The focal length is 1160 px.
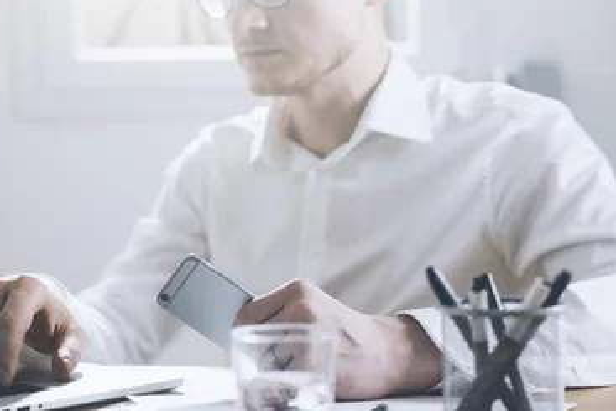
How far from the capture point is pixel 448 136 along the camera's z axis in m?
1.66

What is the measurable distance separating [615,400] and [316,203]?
0.67m

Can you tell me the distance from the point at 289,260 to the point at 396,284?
16 cm

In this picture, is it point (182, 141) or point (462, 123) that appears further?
point (182, 141)

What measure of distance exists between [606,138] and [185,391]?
4.75 feet

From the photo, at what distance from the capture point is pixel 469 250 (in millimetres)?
1625

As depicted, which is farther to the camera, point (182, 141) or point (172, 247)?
point (182, 141)

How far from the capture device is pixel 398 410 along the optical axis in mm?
1014

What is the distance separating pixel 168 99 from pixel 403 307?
36.0 inches

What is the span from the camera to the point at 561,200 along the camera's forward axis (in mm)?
1497

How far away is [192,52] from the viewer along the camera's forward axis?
244 centimetres

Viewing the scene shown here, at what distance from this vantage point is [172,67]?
2.36 meters

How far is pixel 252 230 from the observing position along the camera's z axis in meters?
1.73

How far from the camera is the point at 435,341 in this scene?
3.64 ft

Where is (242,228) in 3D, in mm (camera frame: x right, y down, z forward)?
(-99, 35, 1748)

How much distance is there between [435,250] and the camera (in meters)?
1.64

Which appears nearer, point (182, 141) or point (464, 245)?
point (464, 245)

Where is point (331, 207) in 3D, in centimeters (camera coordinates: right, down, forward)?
(3, 0, 167)

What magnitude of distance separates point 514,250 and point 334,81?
0.36 metres

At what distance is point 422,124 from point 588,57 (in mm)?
785

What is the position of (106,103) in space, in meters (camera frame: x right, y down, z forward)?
(-0.41, -0.21, 2.36)
